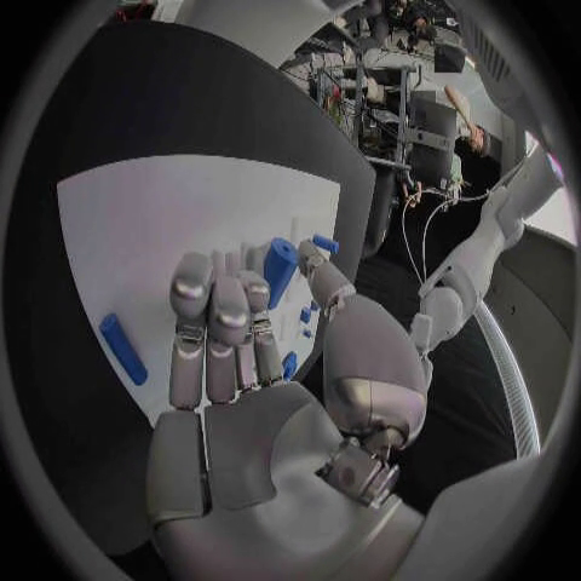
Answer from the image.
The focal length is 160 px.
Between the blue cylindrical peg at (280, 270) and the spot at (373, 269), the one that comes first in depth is the blue cylindrical peg at (280, 270).
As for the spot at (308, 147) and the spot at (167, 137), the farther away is the spot at (308, 147).
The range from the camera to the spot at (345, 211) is 36.5 cm.
